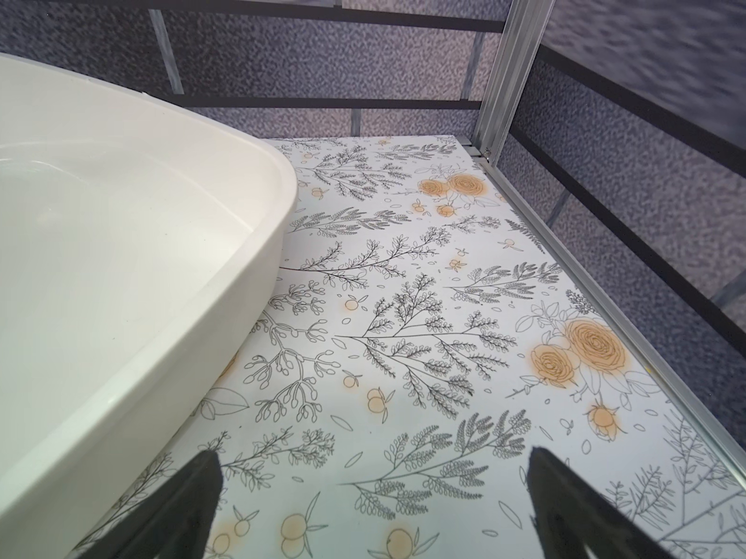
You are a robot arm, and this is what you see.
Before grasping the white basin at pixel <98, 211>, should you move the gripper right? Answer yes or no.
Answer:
no
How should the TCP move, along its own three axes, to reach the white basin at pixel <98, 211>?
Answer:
left by 8.2 inches, up by 1.1 inches, forward by 6.9 inches
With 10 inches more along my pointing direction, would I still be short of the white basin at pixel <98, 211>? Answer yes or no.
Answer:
no
